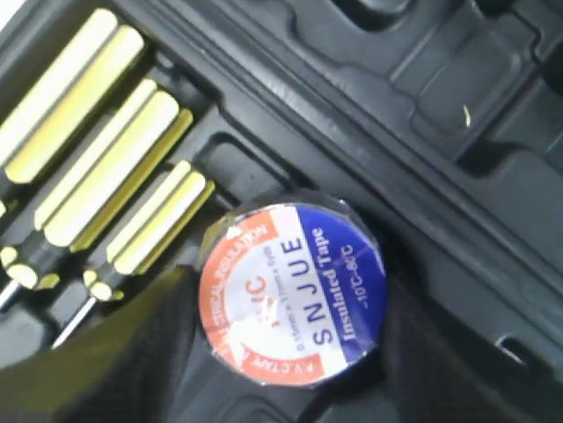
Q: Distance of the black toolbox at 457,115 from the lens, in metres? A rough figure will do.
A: I'd estimate 0.15 metres.
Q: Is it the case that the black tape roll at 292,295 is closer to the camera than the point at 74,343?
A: no
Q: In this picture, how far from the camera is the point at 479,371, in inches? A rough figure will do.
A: Estimated at 3 inches.
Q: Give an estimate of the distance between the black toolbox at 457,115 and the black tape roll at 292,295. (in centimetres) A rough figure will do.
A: Somewhere around 9 centimetres.
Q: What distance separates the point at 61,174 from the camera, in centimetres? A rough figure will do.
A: The point at 61,174 sits about 15 centimetres away.
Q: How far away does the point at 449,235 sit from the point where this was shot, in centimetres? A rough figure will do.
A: Roughly 13 centimetres.
